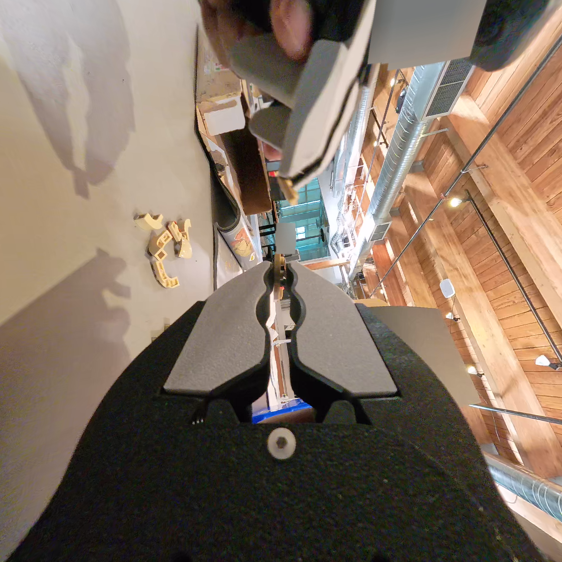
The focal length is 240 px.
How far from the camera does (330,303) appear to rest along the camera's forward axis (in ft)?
0.311

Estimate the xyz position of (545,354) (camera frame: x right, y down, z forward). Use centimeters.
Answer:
(286.7, 79.9, 255.9)

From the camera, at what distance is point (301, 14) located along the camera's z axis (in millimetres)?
101

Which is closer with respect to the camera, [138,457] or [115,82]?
[138,457]

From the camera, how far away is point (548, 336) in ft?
7.845

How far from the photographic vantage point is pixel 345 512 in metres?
0.041

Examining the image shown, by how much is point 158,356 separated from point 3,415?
0.196 feet

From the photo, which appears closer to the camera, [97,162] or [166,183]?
[97,162]

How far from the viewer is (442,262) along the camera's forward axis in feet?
11.295

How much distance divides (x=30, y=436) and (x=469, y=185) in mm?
4204

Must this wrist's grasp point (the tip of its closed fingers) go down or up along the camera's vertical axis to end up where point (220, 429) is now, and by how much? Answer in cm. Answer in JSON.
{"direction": "down", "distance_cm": 4.2}

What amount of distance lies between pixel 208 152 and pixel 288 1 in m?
0.314

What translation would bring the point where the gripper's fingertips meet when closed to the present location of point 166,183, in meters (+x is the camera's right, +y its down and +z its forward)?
(-0.107, -0.082, 0.078)

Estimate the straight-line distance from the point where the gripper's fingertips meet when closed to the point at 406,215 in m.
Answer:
5.428

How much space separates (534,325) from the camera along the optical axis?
2622 millimetres

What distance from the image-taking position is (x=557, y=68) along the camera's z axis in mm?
1990

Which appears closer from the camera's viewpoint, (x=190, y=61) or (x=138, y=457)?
(x=138, y=457)

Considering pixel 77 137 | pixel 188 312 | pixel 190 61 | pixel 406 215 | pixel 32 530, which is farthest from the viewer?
pixel 406 215

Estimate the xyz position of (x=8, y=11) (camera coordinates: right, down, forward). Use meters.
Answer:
(-0.121, -0.119, 0.105)

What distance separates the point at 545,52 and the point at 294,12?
352.7 centimetres

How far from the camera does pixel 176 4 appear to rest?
1.177 feet

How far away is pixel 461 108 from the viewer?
2.805 metres

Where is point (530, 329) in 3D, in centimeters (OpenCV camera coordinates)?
(283.6, 55.0, 267.6)

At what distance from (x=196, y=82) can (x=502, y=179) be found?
10.605ft

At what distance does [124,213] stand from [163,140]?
0.399 ft

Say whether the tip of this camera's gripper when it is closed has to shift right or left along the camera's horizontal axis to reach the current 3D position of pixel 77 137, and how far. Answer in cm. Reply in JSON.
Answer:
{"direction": "left", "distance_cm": 11.1}

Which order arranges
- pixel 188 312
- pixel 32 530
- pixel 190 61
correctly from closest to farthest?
pixel 32 530 → pixel 188 312 → pixel 190 61
